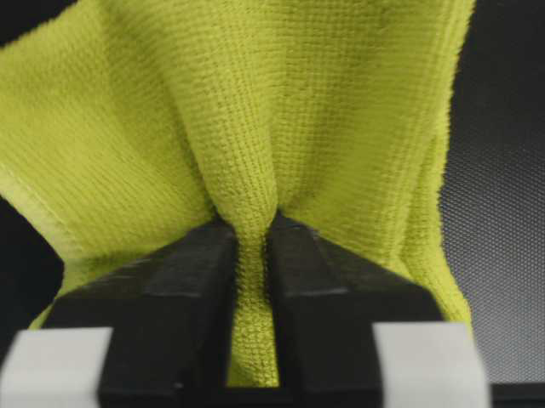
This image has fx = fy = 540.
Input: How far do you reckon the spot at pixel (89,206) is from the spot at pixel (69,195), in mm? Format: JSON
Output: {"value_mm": 6}
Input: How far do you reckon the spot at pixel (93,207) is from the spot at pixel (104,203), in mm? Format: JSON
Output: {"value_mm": 3}
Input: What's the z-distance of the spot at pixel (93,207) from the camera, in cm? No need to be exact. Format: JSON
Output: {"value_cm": 14}
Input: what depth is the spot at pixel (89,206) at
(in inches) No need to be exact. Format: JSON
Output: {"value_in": 6}
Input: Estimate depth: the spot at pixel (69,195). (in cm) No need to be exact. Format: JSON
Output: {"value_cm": 14}
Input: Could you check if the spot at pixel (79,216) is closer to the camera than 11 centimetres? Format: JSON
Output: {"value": false}
